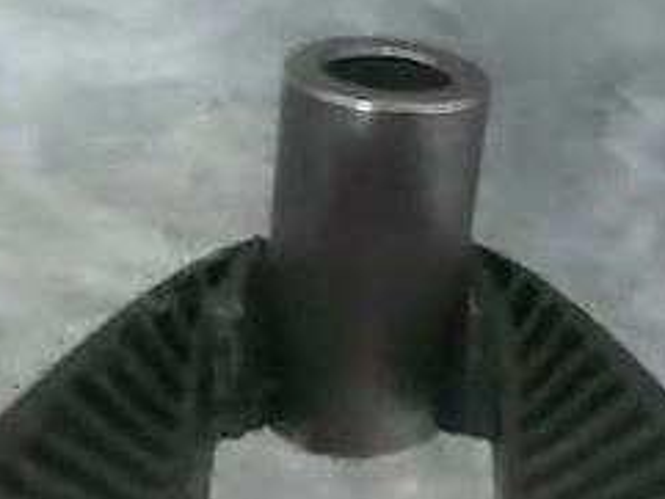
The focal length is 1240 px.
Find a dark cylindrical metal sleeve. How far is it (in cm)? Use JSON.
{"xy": [382, 114], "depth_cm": 10.9}
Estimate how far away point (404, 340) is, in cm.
11.6
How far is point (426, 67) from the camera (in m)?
0.12
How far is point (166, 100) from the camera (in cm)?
13.4
